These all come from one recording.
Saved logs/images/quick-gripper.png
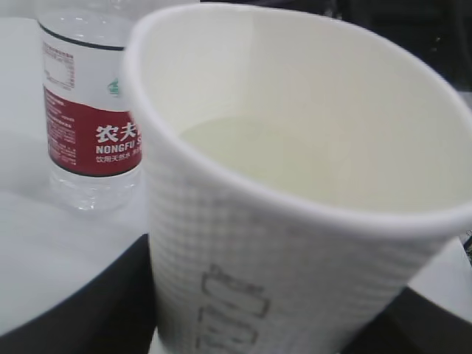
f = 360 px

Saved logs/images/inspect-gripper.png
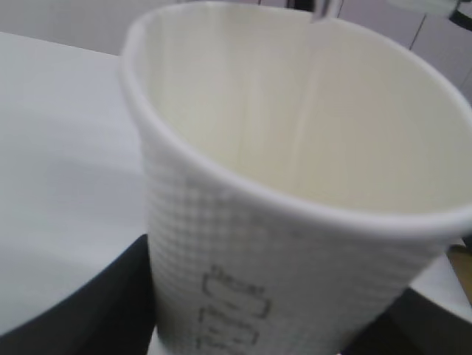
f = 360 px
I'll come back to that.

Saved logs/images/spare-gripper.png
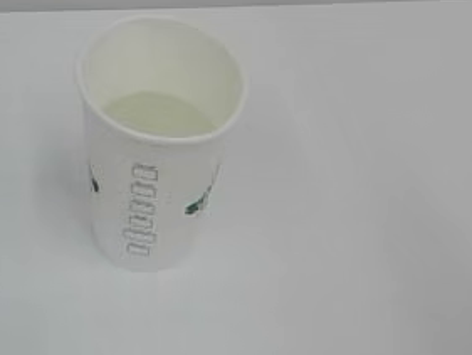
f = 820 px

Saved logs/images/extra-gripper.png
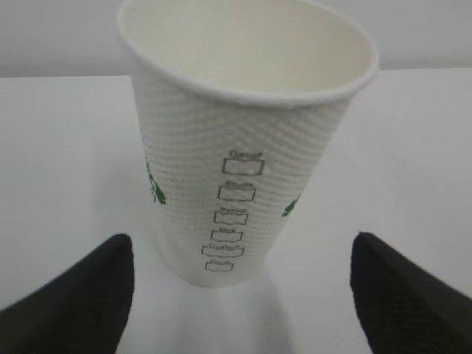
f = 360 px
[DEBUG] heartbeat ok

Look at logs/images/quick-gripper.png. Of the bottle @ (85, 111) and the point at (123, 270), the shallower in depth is the point at (123, 270).
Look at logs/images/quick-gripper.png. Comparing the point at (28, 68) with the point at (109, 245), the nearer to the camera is the point at (109, 245).
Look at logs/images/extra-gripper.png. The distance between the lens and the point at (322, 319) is 7 inches.
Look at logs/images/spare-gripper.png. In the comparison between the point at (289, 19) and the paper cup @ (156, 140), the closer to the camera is the paper cup @ (156, 140).
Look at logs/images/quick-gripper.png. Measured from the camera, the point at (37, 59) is 17 inches away.
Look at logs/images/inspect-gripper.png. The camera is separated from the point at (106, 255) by 10 inches.
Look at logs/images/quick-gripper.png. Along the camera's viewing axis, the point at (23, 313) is 8 inches out.
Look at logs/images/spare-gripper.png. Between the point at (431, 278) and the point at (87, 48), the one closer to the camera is the point at (87, 48).
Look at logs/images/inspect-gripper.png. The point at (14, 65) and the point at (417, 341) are 19 inches apart.
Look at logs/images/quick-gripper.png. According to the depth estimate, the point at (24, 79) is 15 inches from the camera.
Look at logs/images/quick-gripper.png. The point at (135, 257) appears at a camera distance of 3 inches.
